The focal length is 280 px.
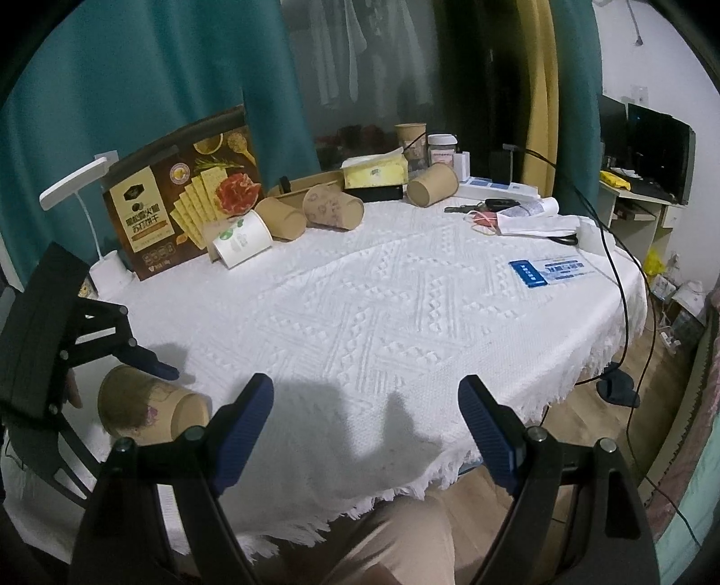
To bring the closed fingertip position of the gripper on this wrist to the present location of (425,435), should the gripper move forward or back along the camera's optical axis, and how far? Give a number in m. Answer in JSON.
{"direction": "forward", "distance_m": 0.042}

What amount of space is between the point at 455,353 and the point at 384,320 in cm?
7.8

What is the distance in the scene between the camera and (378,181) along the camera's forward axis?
1.617 ft

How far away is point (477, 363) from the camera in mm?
209

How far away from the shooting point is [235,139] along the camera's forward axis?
15.58 inches

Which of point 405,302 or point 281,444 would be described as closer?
point 281,444

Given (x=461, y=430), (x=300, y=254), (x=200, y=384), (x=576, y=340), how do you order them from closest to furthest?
(x=461, y=430) → (x=576, y=340) → (x=200, y=384) → (x=300, y=254)

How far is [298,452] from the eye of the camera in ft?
0.56

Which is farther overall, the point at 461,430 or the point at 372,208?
the point at 372,208

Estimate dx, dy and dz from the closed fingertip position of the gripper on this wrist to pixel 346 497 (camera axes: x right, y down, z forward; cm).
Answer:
(-1.3, 9.6, 2.3)

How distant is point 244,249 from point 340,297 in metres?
0.20

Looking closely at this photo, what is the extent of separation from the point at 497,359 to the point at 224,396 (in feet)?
0.79

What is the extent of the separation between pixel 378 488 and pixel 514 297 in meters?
0.22

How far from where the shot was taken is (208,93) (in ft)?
1.34

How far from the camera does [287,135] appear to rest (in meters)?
0.50

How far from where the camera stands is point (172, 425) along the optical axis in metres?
0.14

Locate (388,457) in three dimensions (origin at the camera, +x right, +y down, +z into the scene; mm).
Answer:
(17, 104, 163)

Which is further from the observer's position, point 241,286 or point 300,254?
point 300,254

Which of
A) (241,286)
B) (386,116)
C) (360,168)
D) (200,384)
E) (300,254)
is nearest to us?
(200,384)

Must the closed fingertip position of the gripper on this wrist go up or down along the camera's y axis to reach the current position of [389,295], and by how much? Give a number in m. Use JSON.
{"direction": "up", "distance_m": 0.043}

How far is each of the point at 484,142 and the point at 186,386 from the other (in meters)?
1.20

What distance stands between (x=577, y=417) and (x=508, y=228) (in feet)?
2.88

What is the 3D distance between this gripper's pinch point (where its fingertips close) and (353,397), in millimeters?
85

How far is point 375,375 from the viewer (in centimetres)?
21.9

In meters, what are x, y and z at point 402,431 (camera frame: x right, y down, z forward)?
(0.027, 0.090, 0.177)

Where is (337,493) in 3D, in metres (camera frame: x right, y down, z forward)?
(-0.017, 0.126, 0.149)

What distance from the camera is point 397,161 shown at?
0.47 meters
